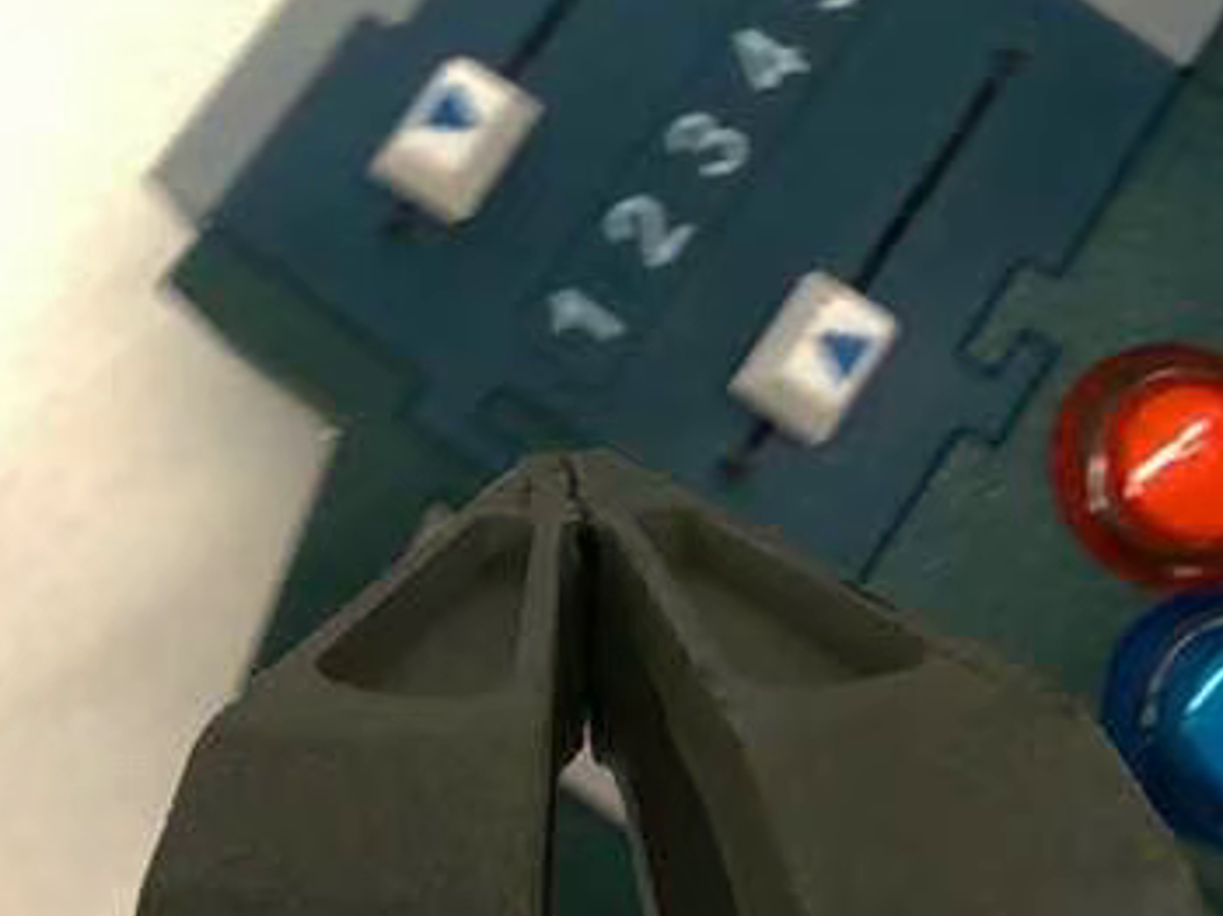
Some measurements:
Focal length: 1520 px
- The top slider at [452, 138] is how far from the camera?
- Approx. 19 cm
